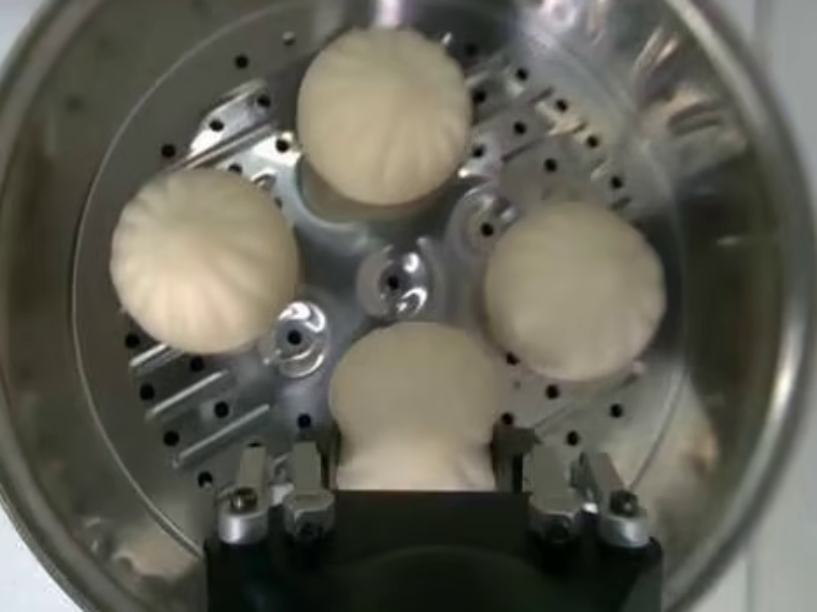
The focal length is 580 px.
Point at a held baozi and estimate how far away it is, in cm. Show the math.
Position in the image: (416, 386)
Edge pixels: (330, 405), (500, 405)
Span in pixels = 500 − 330 = 170 px
Actual span ≈ 6.8 cm
Depth = focal length × actual span ÷ span in pixels = 580 × 6.8 ÷ 170 = 23.2 cm
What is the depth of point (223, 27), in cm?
26.5
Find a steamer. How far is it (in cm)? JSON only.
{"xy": [14, 327], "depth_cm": 20.4}
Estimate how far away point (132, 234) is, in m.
0.223
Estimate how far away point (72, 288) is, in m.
0.249
